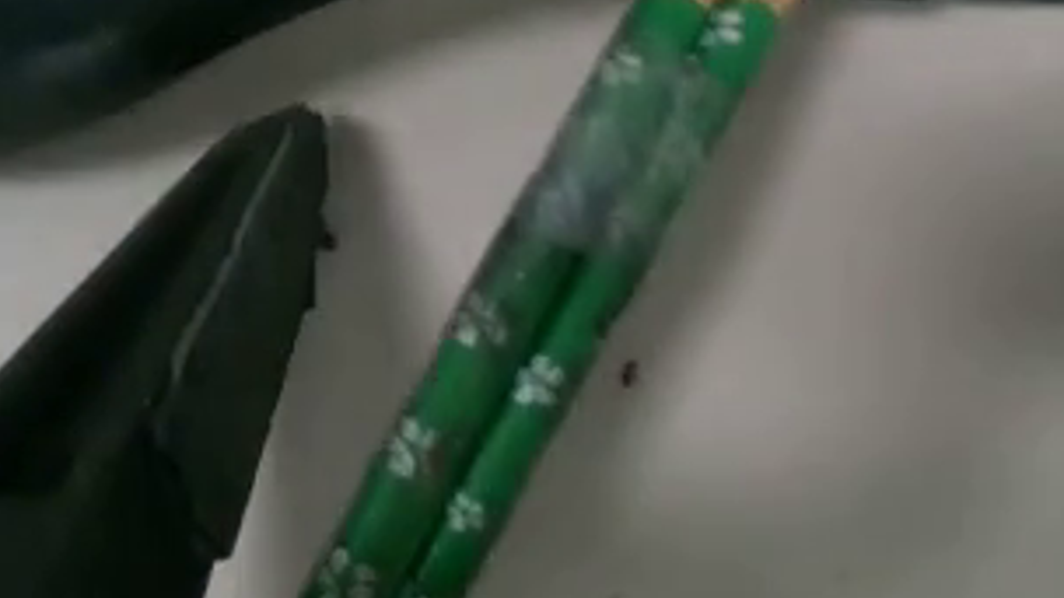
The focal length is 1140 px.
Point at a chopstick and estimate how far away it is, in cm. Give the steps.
Position in the image: (561, 271)
Endpoints: (567, 125), (683, 189)
Apparent span = √((683 − 567)² + (189 − 125)²) = 132 px
True span ≈ 1.4 cm
Distance = focal length × true span / apparent span = 1140 × 1.4 / 132 = 12.1 cm
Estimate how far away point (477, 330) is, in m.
0.12
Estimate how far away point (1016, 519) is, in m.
0.15
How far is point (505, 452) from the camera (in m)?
0.12
